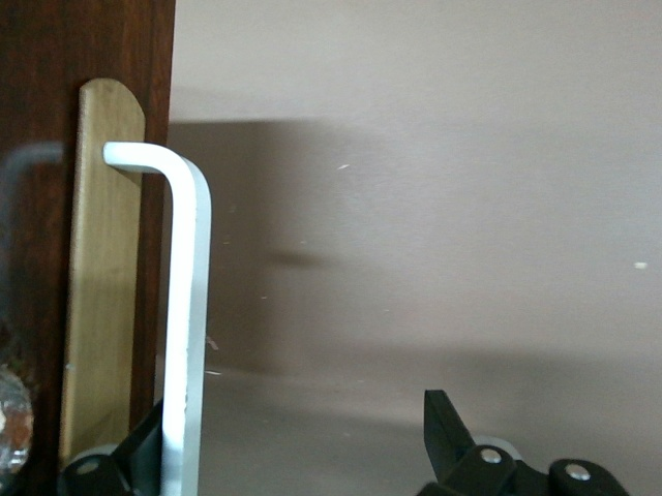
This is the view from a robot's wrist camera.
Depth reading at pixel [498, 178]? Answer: 9.6 inches
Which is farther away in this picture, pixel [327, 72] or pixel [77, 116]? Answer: Pixel [327, 72]
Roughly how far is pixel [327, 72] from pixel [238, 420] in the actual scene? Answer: 9.5 inches
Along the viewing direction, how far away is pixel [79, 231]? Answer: 4.7 inches
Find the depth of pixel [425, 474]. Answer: 9.9 inches
